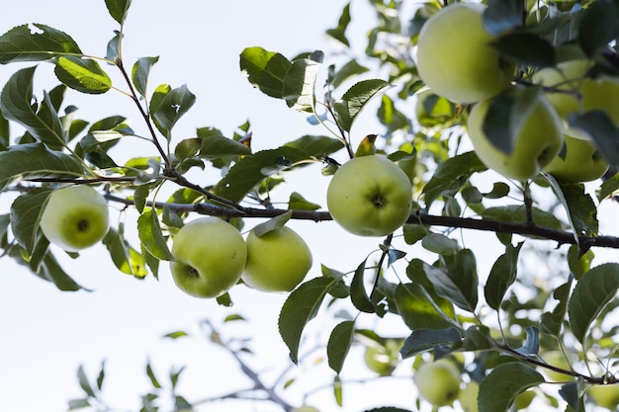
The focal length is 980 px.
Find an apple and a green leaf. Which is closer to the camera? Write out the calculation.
Apple: at (526, 139), depth ≈ 68.8 cm
Green leaf: at (254, 171), depth ≈ 93.1 cm
Compare the depths: 68.8 < 93.1
Closer: apple
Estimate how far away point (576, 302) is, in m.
0.91
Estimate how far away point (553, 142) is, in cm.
69.5
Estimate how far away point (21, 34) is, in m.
0.89
